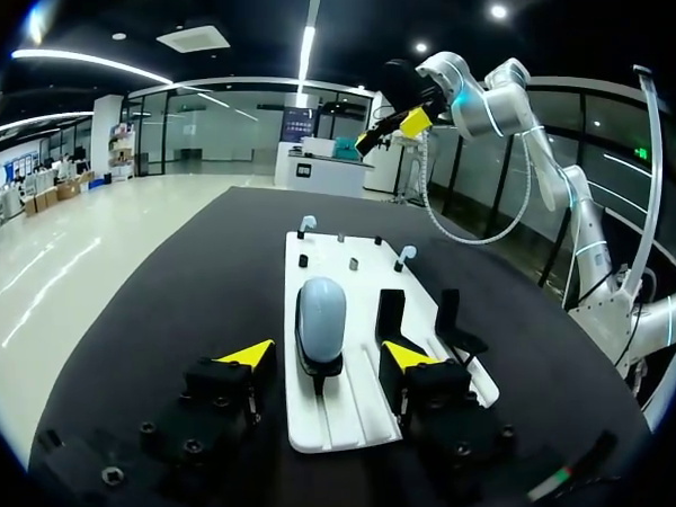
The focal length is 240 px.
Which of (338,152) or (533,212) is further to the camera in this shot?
(338,152)

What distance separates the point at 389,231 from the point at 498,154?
3.04m

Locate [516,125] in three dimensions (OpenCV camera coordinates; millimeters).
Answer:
(338, -243, 304)

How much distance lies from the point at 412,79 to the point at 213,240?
379 millimetres

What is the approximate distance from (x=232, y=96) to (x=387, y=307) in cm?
536.0

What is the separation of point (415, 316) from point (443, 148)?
4.16 m

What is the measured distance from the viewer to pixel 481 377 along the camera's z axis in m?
0.15

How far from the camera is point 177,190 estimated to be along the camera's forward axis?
3039 mm

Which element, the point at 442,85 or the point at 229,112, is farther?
the point at 229,112

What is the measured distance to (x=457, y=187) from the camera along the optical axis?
127.41 inches

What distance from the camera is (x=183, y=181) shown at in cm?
362.9

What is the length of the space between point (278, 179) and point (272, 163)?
980mm

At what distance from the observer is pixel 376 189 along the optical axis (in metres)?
4.62

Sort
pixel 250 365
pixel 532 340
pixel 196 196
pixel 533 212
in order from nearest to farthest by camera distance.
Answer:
pixel 250 365, pixel 532 340, pixel 533 212, pixel 196 196

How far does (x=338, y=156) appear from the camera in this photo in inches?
113.21

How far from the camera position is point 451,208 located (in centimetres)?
339.1

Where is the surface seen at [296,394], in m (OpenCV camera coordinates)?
(-0.026, 0.088, 0.128)

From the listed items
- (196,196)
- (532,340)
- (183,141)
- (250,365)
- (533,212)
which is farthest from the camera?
(183,141)

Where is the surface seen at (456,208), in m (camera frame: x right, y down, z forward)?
(1.818, -0.684, 3.272)

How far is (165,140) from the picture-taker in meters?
3.73

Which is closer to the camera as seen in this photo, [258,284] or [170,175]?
[258,284]

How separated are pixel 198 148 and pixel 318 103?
8.734 ft

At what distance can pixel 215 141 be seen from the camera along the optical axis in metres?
4.07
